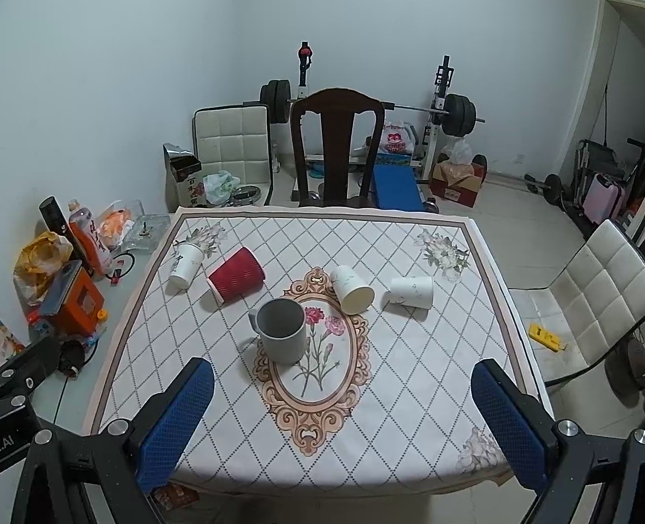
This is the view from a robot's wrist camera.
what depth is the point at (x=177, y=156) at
1.226 meters
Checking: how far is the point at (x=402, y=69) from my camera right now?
2.017 meters
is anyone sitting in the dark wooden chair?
No, the dark wooden chair is empty.
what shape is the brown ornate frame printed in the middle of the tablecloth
roughly oval
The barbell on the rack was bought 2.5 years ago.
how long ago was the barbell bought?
The barbell was bought 2.5 years ago.
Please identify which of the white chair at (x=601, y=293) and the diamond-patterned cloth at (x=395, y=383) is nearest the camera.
The diamond-patterned cloth
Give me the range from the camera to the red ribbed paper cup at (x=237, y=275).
0.626 meters
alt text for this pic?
Two robot grippers with blue pads reach toward a cloth-covered table with several cups on it, with a barbell rack behind.
